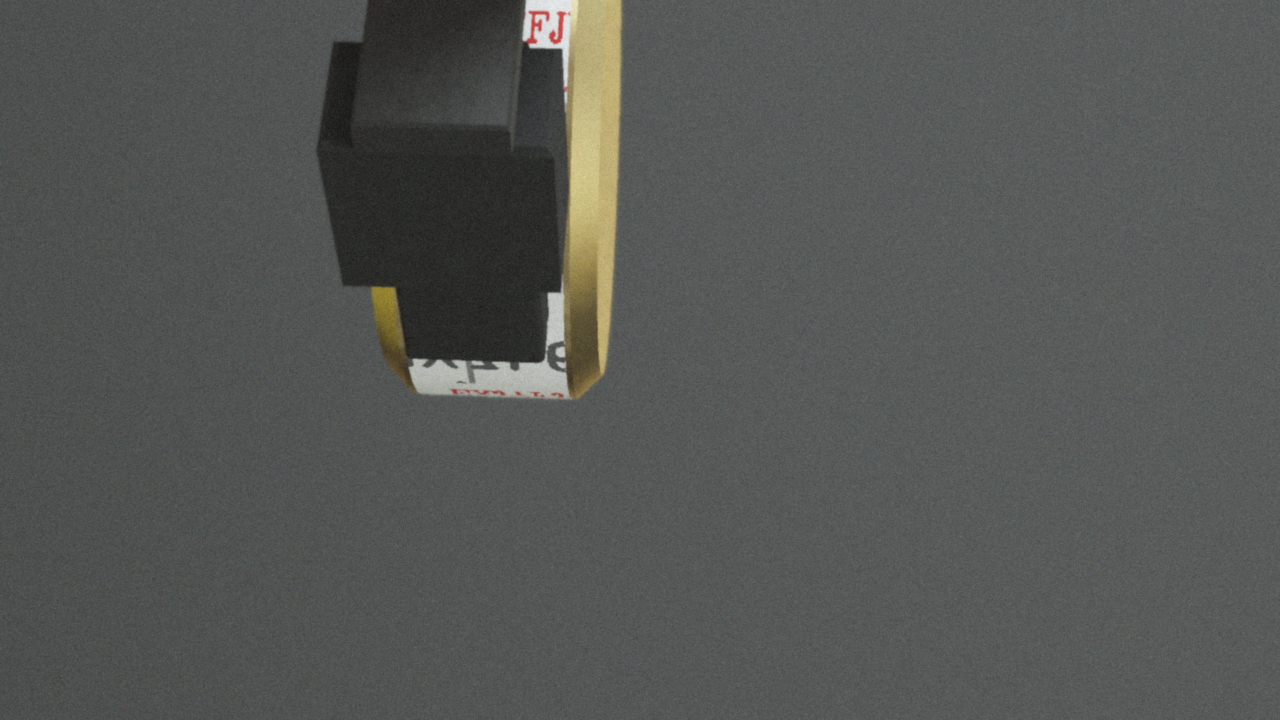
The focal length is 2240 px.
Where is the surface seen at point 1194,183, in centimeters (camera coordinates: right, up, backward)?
(17.6, 5.6, -71.2)

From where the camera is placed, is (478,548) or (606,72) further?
(478,548)

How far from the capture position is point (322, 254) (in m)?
0.695

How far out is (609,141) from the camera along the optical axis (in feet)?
1.220

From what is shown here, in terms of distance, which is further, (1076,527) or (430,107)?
(1076,527)

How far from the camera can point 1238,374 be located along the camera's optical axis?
67.1 centimetres

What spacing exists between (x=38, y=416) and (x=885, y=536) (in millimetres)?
251

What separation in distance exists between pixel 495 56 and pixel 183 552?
388 millimetres

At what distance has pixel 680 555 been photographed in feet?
2.087

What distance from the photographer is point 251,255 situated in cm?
69.5

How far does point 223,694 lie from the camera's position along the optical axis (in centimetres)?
61.1

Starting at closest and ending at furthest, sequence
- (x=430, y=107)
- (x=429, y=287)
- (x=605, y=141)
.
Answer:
(x=430, y=107) < (x=429, y=287) < (x=605, y=141)

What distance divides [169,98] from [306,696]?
0.730 ft

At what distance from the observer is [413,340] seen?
0.332 metres

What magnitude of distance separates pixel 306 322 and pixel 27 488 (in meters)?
0.096

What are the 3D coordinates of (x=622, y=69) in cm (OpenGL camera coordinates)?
(-0.6, 9.6, -73.8)

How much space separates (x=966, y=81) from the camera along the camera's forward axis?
0.736 meters

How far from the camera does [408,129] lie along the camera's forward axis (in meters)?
0.270

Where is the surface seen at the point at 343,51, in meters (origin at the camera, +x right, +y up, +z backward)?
(-0.038, 0.039, -0.284)

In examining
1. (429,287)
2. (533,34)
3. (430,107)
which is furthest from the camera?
(533,34)

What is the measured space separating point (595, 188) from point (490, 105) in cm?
6.7

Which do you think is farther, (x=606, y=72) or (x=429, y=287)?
(x=606, y=72)

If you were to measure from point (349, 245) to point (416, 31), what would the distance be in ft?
0.104
